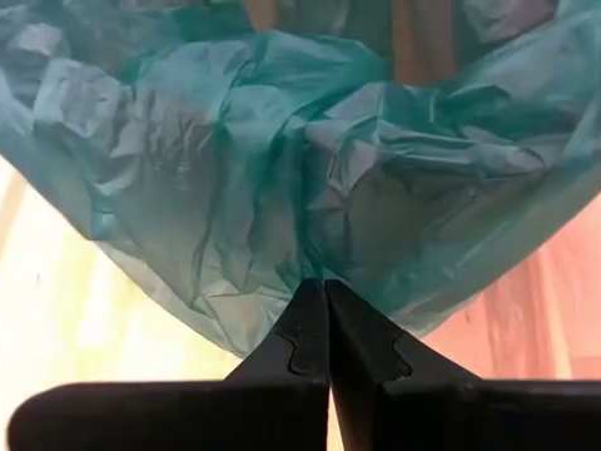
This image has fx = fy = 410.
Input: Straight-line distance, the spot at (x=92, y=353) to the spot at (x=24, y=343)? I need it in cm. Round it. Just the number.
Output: 7
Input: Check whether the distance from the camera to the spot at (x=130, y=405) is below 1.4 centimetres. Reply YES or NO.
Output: NO.
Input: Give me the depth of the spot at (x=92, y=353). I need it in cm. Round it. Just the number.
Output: 31
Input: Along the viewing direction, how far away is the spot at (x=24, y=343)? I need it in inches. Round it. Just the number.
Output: 13
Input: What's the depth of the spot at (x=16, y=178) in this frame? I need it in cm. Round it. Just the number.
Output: 41
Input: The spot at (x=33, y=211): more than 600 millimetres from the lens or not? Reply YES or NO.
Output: NO.
